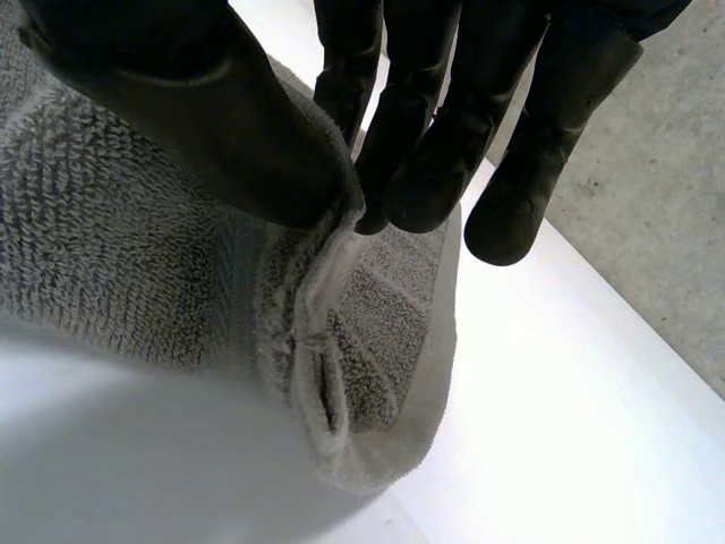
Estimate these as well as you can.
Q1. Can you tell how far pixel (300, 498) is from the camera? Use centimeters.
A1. About 15.1 cm

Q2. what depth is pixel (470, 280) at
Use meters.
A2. About 0.355 m

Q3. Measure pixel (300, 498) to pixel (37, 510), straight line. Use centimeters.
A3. About 7.5 cm

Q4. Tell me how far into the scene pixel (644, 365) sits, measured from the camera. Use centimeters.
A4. About 46.9 cm

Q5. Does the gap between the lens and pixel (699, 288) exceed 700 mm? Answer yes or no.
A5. No

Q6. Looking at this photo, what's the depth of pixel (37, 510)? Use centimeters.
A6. About 11.4 cm

